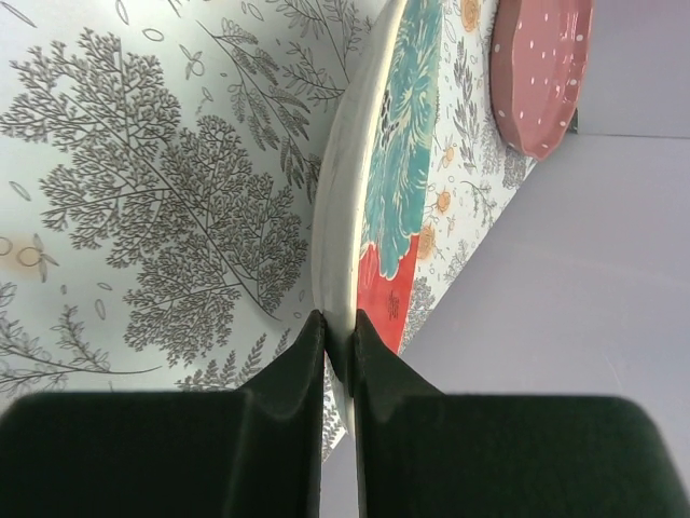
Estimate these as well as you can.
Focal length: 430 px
| the surface at column 215, row 353 distance to camera (centimeters) | 21.7 |
| the surface at column 607, row 199 depth from viewpoint (centimeters) | 47.9 |
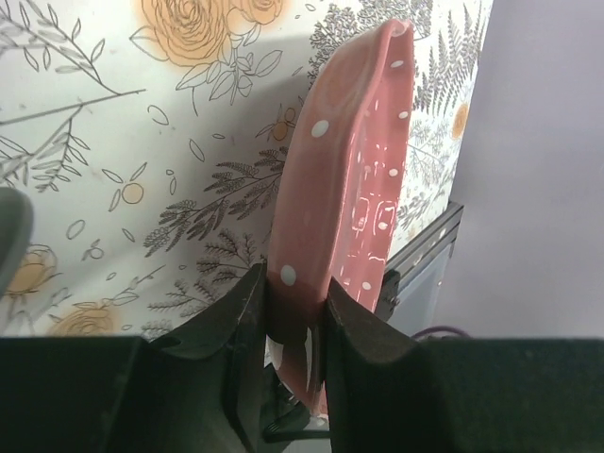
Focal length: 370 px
| the surface at column 79, row 281 distance to camera (centimeters) | 14.8 |
| the surface at column 176, row 44 depth from viewpoint (centimeters) | 14.5 |
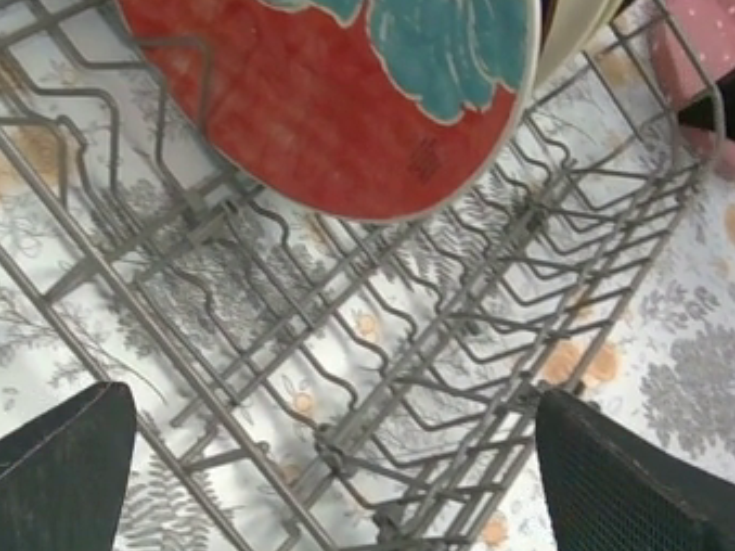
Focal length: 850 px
| the surface at column 363, row 200 distance to camera (centimeters) | 37.3 |
| the surface at column 196, row 274 depth from viewpoint (centimeters) | 39.4 |
